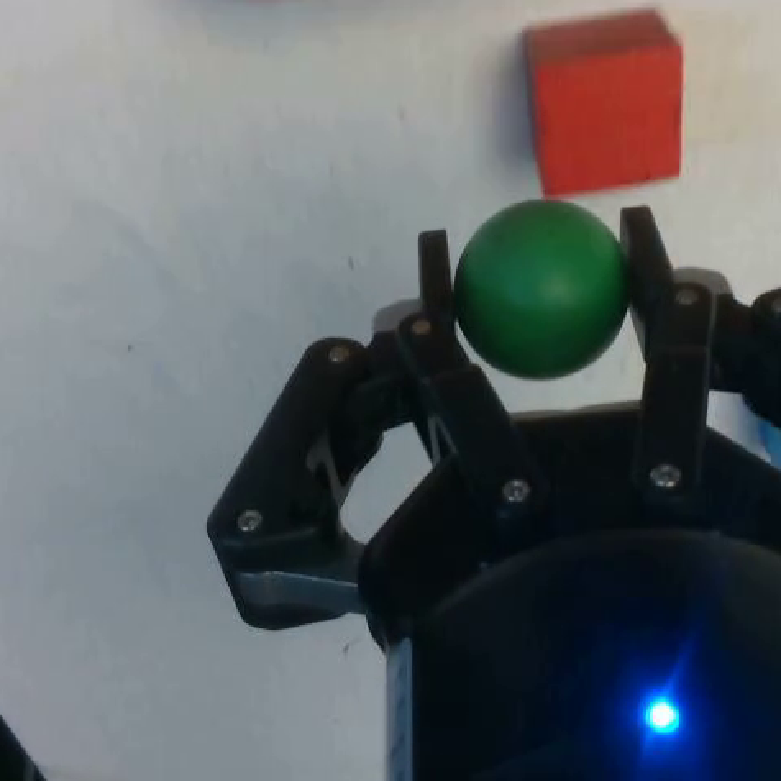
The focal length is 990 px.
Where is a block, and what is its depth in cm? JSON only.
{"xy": [604, 74], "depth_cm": 34.2}
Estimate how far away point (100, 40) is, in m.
0.38
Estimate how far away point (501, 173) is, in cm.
41.3
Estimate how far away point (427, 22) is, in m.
0.38
